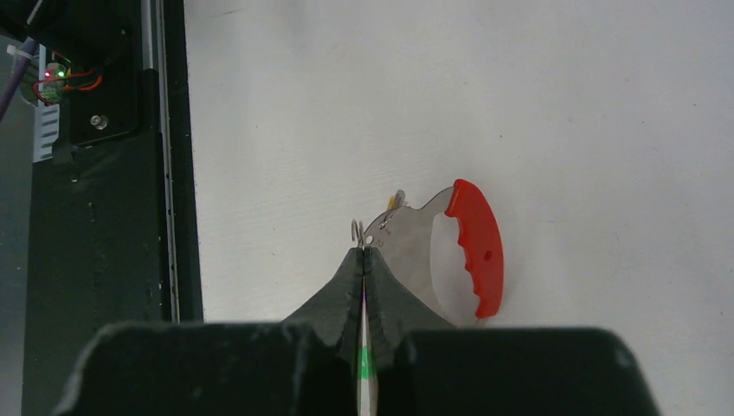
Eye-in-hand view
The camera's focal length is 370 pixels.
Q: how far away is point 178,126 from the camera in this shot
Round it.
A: 13 in.
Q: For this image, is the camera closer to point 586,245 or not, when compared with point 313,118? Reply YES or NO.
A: YES.
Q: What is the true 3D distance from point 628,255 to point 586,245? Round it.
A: 1 in.
